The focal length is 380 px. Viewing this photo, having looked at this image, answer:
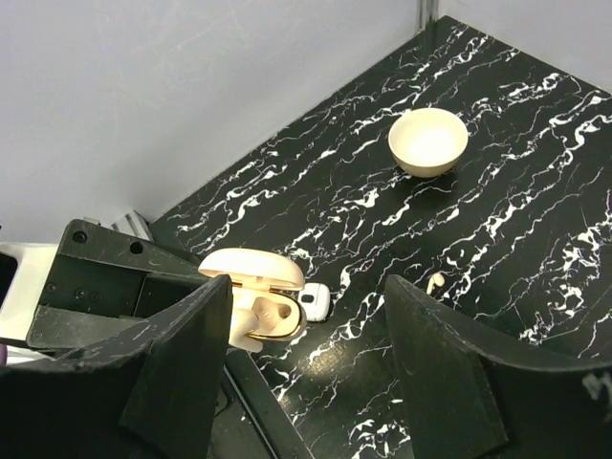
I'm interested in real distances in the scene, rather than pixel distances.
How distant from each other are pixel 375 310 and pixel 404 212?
0.162 metres

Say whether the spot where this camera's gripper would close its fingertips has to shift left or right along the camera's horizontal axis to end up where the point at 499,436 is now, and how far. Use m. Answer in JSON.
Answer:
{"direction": "right", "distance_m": 0.033}

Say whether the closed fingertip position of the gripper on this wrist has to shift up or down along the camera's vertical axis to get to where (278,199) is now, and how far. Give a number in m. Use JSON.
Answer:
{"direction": "up", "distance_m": 0.078}

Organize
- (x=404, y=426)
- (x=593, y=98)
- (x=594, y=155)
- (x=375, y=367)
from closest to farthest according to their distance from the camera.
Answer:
(x=404, y=426), (x=375, y=367), (x=594, y=155), (x=593, y=98)

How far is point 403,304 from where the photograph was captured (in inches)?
4.56

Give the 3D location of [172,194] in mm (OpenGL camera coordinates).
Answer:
(-269, 77, -734)

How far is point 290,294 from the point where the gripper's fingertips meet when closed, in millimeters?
50

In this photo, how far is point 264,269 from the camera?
17.8 cm

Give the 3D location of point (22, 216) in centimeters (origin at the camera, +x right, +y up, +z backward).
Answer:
(-46.0, 2.7, -59.3)

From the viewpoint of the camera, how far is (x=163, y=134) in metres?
0.636

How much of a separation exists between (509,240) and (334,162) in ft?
1.000

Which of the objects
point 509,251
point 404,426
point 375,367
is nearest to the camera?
point 404,426

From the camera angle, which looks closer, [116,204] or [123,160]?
[123,160]

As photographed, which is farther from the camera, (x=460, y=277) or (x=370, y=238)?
(x=370, y=238)

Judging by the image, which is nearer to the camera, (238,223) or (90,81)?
(90,81)

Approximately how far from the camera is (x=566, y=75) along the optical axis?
63.8 centimetres

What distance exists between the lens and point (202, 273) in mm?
190

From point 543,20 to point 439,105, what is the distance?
0.690 feet

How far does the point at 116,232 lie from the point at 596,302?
540 millimetres

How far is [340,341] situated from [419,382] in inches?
16.77

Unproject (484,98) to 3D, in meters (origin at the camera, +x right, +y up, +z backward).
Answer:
(0.307, 0.238, -0.654)

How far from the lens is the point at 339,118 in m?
0.705

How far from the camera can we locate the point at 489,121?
0.627m

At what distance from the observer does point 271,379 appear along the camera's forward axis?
50.8cm

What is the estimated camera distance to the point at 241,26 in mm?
589

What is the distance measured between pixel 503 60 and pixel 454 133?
9.58 inches

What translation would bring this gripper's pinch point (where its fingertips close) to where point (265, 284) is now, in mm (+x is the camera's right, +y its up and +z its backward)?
(-20, -6, -38)
